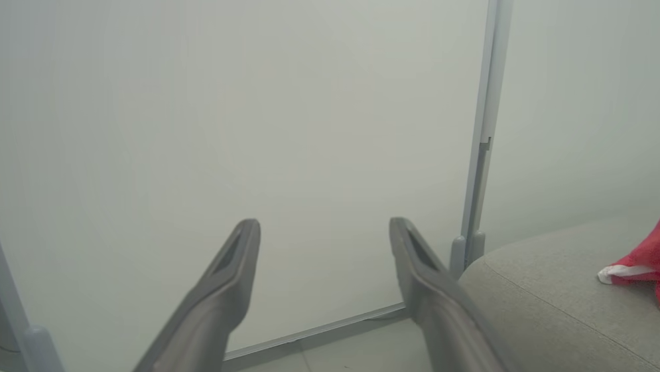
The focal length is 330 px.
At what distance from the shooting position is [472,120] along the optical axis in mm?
750

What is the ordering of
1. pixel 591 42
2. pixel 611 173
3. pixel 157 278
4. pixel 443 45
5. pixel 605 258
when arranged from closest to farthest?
pixel 605 258 < pixel 157 278 < pixel 443 45 < pixel 591 42 < pixel 611 173

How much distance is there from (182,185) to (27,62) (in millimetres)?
260

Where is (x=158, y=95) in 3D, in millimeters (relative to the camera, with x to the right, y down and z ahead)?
(-261, -137, 486)

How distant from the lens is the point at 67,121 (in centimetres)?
45.0

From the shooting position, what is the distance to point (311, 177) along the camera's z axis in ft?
2.071

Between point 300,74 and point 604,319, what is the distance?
550 millimetres

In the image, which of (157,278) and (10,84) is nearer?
(10,84)

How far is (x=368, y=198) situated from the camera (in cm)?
70.0

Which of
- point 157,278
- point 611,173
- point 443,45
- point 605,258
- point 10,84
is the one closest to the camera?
point 10,84

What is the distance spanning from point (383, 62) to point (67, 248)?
62.5 centimetres

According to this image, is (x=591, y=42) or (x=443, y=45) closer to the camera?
(x=443, y=45)

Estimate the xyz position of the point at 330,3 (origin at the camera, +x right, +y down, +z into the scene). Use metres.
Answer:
(-0.001, -0.309, 0.543)

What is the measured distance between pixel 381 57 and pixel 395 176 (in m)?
0.247

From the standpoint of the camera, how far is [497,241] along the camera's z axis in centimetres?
91.7

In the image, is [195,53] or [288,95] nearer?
[195,53]

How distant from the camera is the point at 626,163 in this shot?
3.443 feet

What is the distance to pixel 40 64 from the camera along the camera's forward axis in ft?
1.370

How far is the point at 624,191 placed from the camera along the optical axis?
1.101m

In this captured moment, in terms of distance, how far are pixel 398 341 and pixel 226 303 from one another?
812 mm

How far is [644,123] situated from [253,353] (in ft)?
4.489

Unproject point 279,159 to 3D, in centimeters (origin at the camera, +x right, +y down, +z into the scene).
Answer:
(-9.4, -4.9, 59.4)

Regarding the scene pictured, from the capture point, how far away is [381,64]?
2.021 ft
